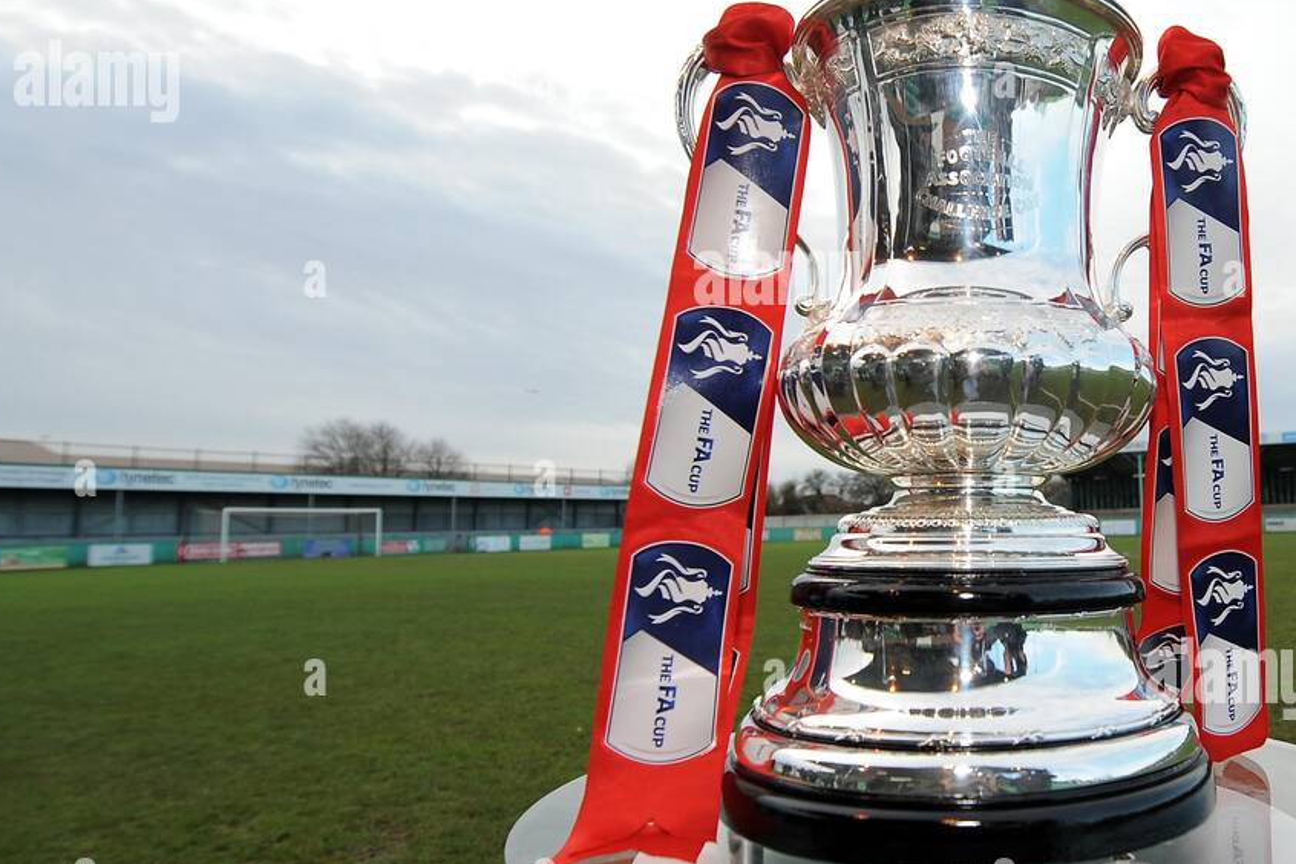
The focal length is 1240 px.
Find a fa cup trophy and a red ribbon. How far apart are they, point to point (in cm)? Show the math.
Fa cup trophy: at (967, 429), depth: about 75.5 cm
Red ribbon: at (697, 463), depth: about 77.5 cm
Offset in the image plane: about 16.7 cm
Depth offset = 77.5 - 75.5 = 2.0 cm
Total distance = sqrt(offset in the image plane^2 + depth offset^2) = sqrt(16.7^2 + 2.0^2) = 16.8 cm
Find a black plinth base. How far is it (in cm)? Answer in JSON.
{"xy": [968, 824], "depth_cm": 62.2}
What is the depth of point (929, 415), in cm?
74.4
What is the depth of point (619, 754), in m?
0.75
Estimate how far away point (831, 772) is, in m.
0.67
